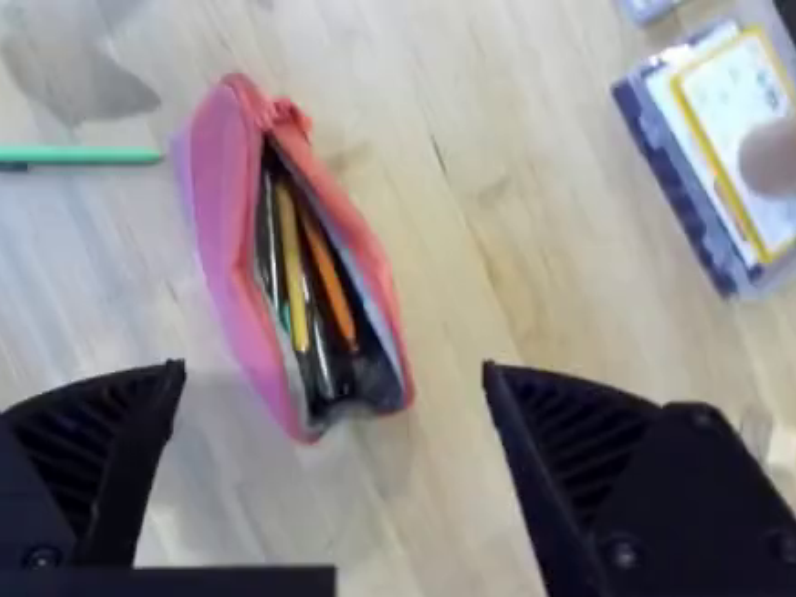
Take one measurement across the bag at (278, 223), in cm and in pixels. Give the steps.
Actual size ≈ 21.4 cm
Opposite edges: (226, 78), (346, 409)
Size in pixels = sqrt((346 - 226)^2 + (409 - 78)^2) = 352 px
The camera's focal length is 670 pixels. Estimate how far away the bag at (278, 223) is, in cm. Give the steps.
Distance from the camera = focal length * actual size / size in pixels = 670 * 21.4 / 352 = 40.7 cm
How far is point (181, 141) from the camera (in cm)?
43.3
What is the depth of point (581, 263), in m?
0.506
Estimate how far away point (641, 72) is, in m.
0.480
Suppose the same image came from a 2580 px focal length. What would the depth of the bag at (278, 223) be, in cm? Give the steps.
Distance from the camera = focal length * actual size / size in pixels = 2580 * 21.4 / 352 = 156.9 cm
